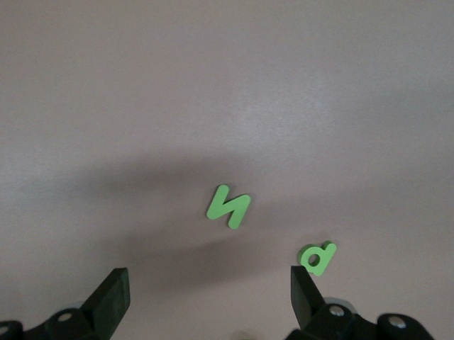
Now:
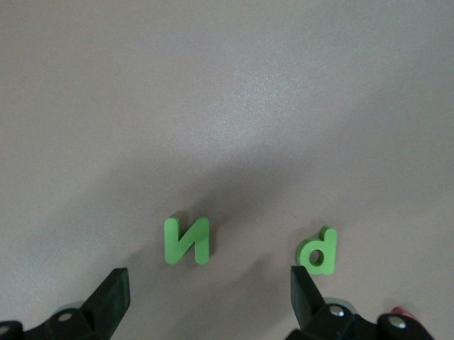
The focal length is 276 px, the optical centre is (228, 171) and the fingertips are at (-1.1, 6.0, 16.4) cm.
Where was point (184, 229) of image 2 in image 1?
[230, 197]
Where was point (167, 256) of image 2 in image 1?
[209, 212]
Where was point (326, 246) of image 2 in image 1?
[324, 254]
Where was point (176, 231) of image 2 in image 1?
[225, 196]
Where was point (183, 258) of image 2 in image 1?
[219, 218]
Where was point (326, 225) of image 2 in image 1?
[329, 240]
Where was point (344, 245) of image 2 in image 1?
[340, 257]
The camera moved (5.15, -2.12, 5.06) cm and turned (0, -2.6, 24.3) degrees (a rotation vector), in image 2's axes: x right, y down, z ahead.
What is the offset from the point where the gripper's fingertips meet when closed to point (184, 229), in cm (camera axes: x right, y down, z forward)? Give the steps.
Match in image 1: (230, 197)
Lens distortion: small
With the camera's turn undone = (230, 197) rotated by (0, 2.6, -24.3) degrees = (253, 191)
Shift in x = 253 - 184 = 69 px
Pixels from centre = 253 - 228 = 25 px
Depth = (focal length * move right - pixels from centre * move ahead) / shift = (276 * 5.15 - 25 * 5.06) / 69 = (1421.4 - 126.5) / 69 = 1294.9 / 69 = 18.8 cm
Right of the camera = (x - centre x) * depth / focal length = (184 - 228) * 18.8 / 276 = -3.0 cm
Down from the camera = (y - centre y) * depth / focal length = (229 - 171) * 18.8 / 276 = 4.0 cm
Offset = (right, down, depth) - fingertips = (-3.0, 4.0, 18.8) - (-1.1, 6.0, 16.4) = (-1.9, -2.0, 2.4) cm
Between the fingers? no
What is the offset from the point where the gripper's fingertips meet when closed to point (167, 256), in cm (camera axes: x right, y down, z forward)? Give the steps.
Match in image 1: (209, 212)
Lens distortion: small
With the camera's turn undone = (209, 212) rotated by (0, 2.6, -24.3) degrees = (240, 214)
Shift in x = 240 - 167 = 73 px
Pixels from centre = 240 - 228 = 12 px
Depth = (focal length * move right - pixels from centre * move ahead) / shift = (276 * 5.15 - 12 * 5.06) / 73 = (1421.4 - 60.72) / 73 = 1360.68 / 73 = 18.6 cm
Right of the camera = (x - centre x) * depth / focal length = (167 - 228) * 18.6 / 276 = -4.1 cm
Down from the camera = (y - centre y) * depth / focal length = (256 - 171) * 18.6 / 276 = 5.7 cm
Offset = (right, down, depth) - fingertips = (-4.1, 5.7, 18.6) - (-1.1, 6.0, 16.4) = (-3.0, -0.3, 2.2) cm
Between the fingers? no
